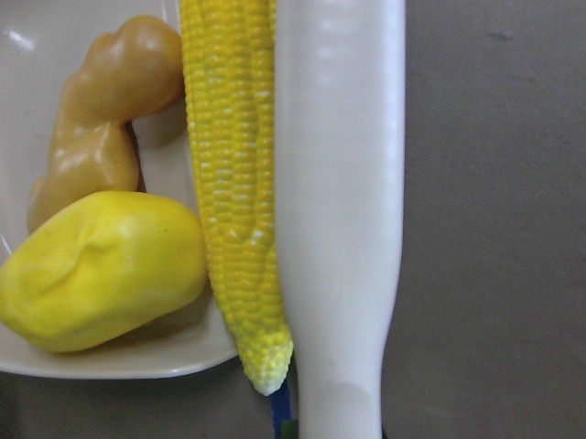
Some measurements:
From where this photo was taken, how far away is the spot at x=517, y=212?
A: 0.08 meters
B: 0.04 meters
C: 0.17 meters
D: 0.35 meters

C

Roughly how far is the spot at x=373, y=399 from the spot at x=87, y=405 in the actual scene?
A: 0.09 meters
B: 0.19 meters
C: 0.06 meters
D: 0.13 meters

B

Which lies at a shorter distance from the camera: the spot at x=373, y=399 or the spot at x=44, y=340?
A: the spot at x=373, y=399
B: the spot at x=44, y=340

A

